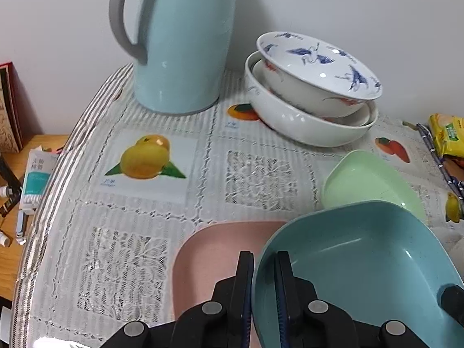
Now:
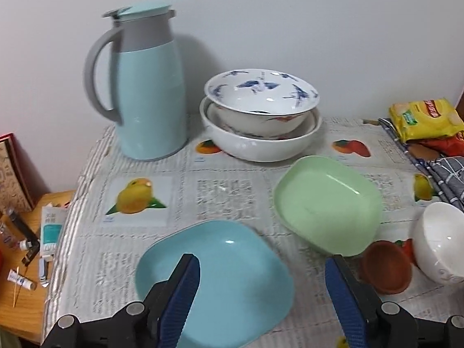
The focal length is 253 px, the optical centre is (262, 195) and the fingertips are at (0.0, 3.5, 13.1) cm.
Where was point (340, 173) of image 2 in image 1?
[388, 177]
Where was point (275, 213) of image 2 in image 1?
[319, 209]
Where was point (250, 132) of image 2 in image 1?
[302, 107]
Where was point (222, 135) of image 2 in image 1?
[270, 101]
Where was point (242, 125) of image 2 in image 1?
[294, 96]
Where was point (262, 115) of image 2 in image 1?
[324, 90]
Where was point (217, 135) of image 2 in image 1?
[262, 100]
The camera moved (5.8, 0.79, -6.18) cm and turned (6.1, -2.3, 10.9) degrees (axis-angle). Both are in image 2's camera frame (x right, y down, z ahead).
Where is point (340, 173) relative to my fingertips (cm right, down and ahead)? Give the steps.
In image 1: (388, 177)
Lens distortion: too large to triangulate
Estimated depth ≈ 36.1 cm
Right of the camera ≈ 11.6 cm
Down from the camera ≈ -3.2 cm
Offset = (right, down, depth) - fingertips = (11.6, -3.2, 36.1) - (0.0, 3.5, 13.1) = (11.6, -6.7, 23.0) cm
If I closed now, would that point be between the fingertips? no
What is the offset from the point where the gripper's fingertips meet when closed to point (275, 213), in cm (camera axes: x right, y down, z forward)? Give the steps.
In image 1: (319, 209)
Lens distortion: small
Corrected for the turn = (319, 209) rotated by (-6.1, 2.3, -10.9) degrees = (335, 224)
Disparity in x = 335 - 275 = 60 px
Pixels from centre = 335 - 262 = 73 px
Depth = (focal length · move right - pixels from centre · move ahead) / disparity = (253 · 5.8 - 73 · (-6.18)) / 60 = (1467.4 - (-451.14)) / 60 = 1918.54 / 60 = 32.0 cm
Right of the camera = (x - centre x) · depth / focal length = (275 - 262) · 32.0 / 253 = 1.6 cm
Down from the camera = (y - centre y) · depth / focal length = (213 - 195) · 32.0 / 253 = 2.3 cm
Offset = (right, down, depth) - fingertips = (1.6, 2.3, 32.0) - (0.0, 3.5, 13.1) = (1.6, -1.2, 18.9) cm
If I closed now, would that point be between the fingertips? no
